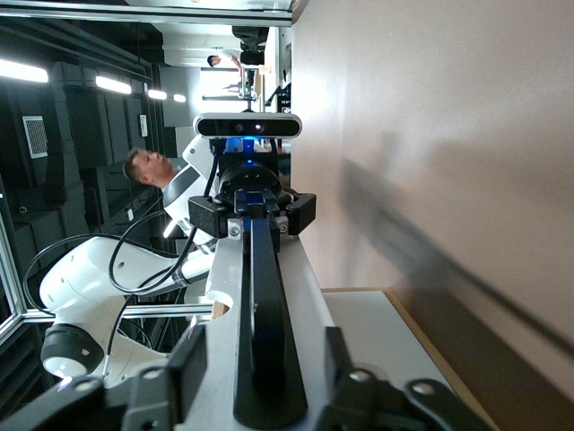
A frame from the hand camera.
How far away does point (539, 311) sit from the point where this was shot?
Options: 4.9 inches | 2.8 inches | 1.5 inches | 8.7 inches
8.7 inches
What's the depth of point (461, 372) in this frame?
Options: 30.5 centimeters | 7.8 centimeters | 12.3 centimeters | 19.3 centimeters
30.5 centimeters
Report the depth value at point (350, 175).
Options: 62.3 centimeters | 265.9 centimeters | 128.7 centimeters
62.3 centimeters
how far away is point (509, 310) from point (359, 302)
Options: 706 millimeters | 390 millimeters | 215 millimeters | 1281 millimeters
215 millimeters
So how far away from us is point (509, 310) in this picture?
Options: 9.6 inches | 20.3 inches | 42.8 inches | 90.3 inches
9.6 inches
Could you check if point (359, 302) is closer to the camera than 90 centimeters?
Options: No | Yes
Yes
